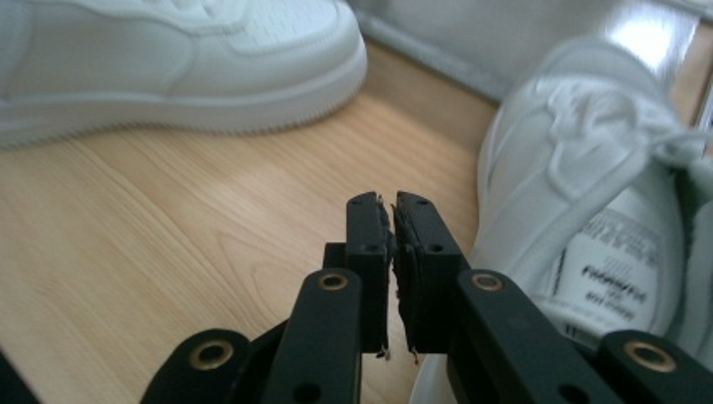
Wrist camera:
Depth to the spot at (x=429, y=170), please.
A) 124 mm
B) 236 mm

B)

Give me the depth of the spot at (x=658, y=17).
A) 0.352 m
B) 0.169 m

A)

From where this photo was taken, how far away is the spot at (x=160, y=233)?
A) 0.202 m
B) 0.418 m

A)

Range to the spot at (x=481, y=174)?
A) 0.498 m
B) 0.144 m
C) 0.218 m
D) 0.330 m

C)

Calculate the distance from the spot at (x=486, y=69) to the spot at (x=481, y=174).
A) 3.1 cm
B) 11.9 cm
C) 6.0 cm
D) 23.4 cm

B)

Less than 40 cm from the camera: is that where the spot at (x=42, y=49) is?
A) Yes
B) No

A)

